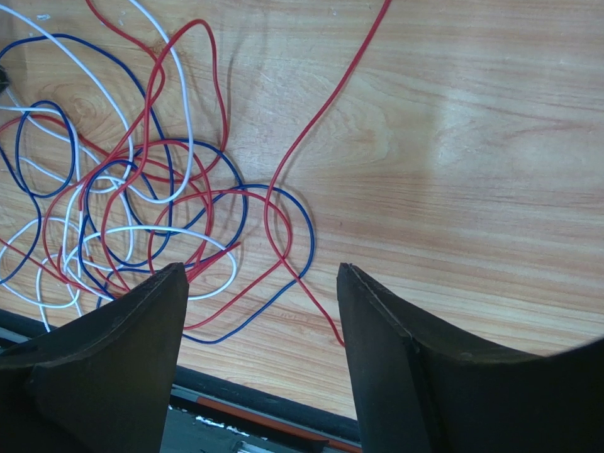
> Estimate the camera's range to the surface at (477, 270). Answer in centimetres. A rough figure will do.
20 centimetres
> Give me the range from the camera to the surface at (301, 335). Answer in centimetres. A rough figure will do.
24 centimetres
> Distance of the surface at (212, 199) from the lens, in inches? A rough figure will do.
9 inches
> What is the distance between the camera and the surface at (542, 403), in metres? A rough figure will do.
0.05 metres
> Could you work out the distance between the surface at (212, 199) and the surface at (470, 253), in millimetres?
134 millimetres
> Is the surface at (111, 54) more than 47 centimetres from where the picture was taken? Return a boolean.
false
